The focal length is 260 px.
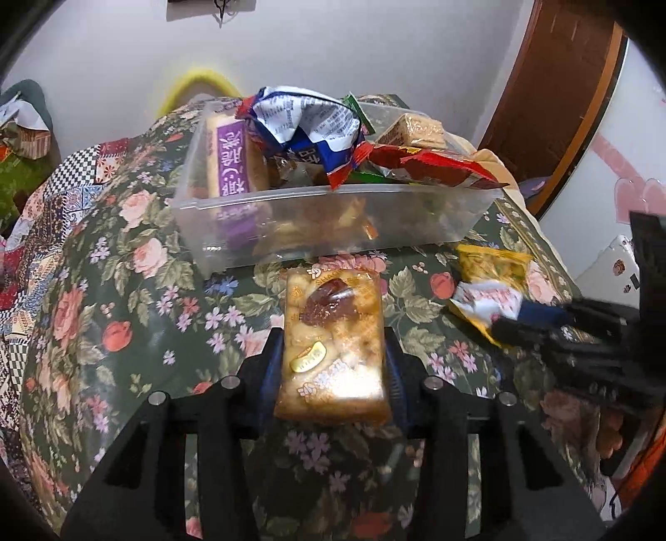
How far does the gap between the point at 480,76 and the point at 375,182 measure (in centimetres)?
208.9

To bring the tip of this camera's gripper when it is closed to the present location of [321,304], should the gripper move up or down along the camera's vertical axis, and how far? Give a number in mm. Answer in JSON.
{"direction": "up", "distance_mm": 20}

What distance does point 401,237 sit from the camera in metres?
0.20

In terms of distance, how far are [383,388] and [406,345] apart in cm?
7.2

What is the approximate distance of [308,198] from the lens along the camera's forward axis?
138 mm

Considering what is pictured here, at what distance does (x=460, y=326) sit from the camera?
167mm

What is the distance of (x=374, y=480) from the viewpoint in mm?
103

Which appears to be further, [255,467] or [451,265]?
[451,265]

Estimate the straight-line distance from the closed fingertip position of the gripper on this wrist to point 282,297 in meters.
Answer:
0.06

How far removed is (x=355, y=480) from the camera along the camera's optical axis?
4.05 inches

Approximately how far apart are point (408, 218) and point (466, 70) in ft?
6.45

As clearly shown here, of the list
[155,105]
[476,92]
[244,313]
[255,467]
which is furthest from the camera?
[476,92]

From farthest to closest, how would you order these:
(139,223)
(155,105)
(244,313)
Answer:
(155,105) > (139,223) > (244,313)

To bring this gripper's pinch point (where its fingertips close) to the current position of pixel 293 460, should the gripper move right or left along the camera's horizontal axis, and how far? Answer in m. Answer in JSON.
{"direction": "left", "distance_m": 0.021}

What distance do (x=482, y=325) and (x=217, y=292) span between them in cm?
18.8

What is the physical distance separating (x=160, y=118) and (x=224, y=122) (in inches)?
19.64

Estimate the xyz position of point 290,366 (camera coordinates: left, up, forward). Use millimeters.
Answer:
(17, -37, 93)

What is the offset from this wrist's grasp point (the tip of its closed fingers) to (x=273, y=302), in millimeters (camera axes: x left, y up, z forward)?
(40, 13, 38)

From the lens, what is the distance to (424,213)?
0.18 meters

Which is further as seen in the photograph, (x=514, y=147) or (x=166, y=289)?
(x=514, y=147)

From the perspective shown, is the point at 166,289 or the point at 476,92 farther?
the point at 476,92

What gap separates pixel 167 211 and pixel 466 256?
0.26 meters

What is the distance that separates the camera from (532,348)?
0.379 ft

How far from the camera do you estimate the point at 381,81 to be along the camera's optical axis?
47.46 inches

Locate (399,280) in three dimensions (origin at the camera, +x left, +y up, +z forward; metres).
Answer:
(-0.050, -0.008, 0.190)

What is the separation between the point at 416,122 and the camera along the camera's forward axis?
0.709 ft

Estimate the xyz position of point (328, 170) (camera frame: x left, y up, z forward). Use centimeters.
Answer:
(0.3, 5.3, 13.0)
